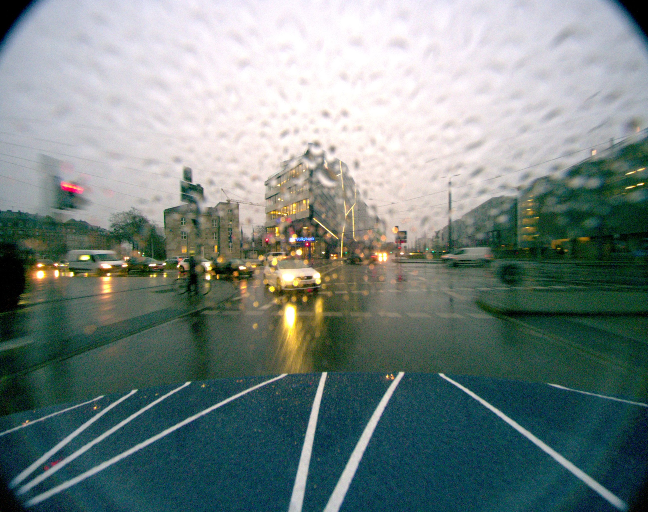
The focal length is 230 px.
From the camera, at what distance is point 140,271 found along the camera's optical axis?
2564 centimetres

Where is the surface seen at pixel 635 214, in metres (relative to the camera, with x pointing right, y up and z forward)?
(59.11, 8.42, 43.38)

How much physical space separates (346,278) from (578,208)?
79.9 m

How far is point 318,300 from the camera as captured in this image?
8.30 meters

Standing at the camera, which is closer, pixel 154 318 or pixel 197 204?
pixel 154 318

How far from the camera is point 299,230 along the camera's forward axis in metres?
59.0

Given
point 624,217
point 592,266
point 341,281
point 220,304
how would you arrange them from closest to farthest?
1. point 220,304
2. point 341,281
3. point 592,266
4. point 624,217

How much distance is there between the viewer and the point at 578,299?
6632mm

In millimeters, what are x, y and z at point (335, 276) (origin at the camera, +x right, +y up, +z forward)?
(741, -1221, 15823)

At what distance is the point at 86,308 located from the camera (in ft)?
24.1

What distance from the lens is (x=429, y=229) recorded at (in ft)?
244

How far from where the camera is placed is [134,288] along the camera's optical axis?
1178 cm

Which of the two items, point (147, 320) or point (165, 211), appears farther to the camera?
point (165, 211)

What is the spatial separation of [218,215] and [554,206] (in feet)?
315

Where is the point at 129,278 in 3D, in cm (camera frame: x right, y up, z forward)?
(-1539, -158, 1788)

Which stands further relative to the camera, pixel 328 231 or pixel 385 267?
pixel 328 231

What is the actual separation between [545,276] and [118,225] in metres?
102

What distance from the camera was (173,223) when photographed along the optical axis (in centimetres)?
5634

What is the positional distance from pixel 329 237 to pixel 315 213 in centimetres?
916

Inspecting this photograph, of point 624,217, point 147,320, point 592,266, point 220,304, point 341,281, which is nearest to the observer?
point 147,320

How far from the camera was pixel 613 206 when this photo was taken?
48100 mm

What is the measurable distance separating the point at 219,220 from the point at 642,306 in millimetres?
68550

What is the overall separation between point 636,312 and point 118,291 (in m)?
18.0
